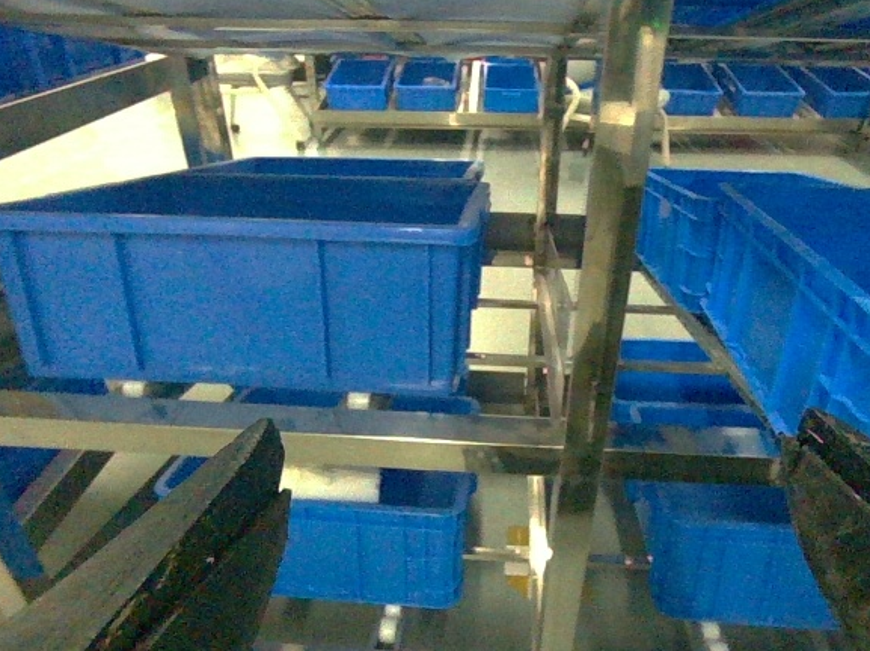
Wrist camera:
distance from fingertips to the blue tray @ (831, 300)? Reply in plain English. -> Distance from the fingertips to the blue tray @ (831, 300): 43.9 cm.
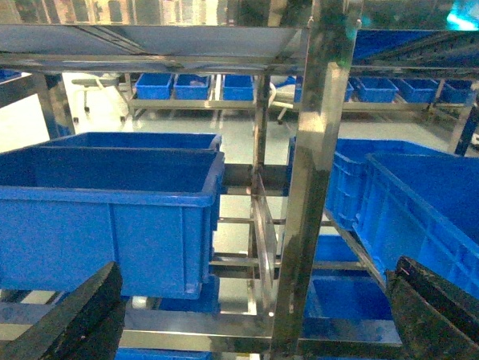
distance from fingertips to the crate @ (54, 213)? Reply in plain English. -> Distance from the fingertips to the crate @ (54, 213): 42.9 cm.
